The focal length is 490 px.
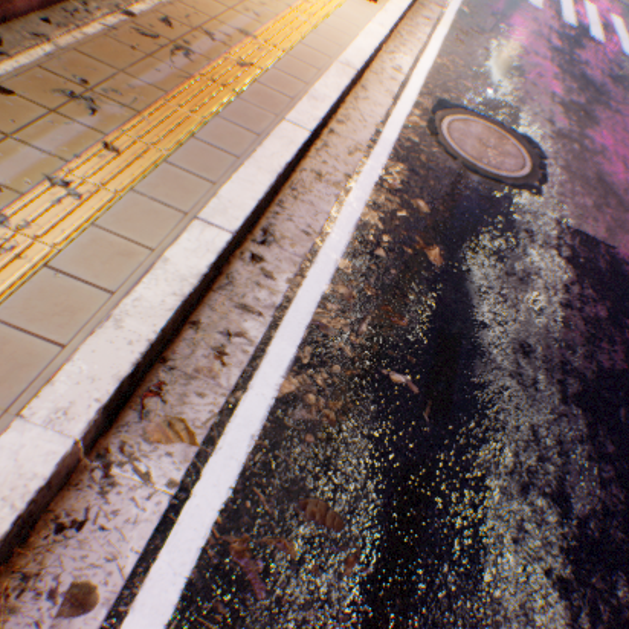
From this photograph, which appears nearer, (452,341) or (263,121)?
(452,341)

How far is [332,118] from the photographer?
4.39 meters

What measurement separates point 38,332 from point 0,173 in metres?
1.04

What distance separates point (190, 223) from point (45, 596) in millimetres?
1835

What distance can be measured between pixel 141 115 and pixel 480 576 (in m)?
3.34

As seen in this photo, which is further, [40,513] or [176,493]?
[176,493]

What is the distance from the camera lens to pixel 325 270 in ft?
10.5

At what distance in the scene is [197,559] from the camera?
1.97 m

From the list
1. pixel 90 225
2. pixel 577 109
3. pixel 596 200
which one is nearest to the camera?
pixel 90 225

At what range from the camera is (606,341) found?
3.47 m

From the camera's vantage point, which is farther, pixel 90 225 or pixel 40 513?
pixel 90 225

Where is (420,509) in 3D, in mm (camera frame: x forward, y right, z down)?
(2290, 523, 952)

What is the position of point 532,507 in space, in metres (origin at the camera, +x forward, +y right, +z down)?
(2.42, 1.16, 1.03)

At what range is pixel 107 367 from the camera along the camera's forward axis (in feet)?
7.17

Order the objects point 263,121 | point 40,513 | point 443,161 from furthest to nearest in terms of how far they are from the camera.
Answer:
1. point 443,161
2. point 263,121
3. point 40,513

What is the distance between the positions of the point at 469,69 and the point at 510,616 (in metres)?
6.31

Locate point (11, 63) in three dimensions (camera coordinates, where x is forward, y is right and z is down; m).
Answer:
(3.37, -1.82, -1.53)

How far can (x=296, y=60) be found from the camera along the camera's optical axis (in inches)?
178

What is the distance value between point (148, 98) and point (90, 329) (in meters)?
1.95

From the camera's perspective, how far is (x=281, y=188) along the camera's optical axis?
11.7 ft

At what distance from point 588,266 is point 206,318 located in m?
3.32

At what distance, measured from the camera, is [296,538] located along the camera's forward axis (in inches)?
82.3

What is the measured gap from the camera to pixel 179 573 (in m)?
1.92
